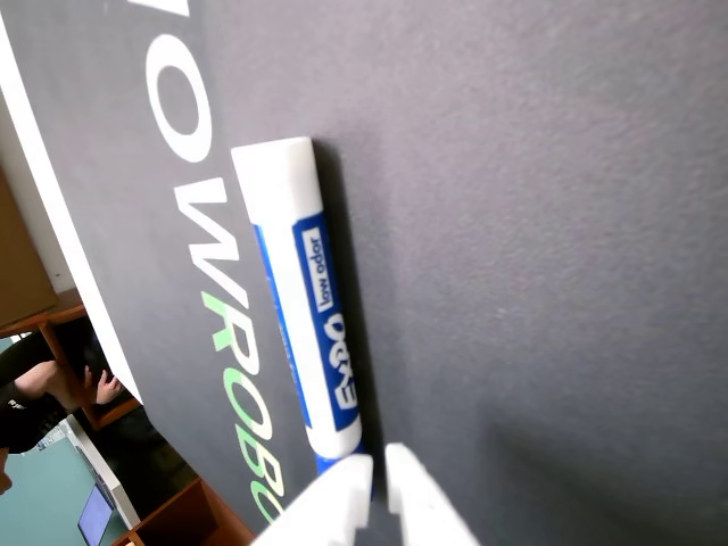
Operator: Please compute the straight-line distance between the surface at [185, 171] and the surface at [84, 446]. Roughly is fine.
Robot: 1.76 m
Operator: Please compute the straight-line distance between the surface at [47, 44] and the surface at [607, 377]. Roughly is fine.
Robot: 0.27 m
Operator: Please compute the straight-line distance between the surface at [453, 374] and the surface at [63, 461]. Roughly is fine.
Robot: 2.42 m
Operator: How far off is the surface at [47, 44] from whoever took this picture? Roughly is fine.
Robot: 0.19 m
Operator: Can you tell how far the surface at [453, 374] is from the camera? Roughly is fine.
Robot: 0.10 m
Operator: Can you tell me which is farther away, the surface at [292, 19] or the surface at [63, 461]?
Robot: the surface at [63, 461]
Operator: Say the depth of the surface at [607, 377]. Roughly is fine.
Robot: 0.07 m
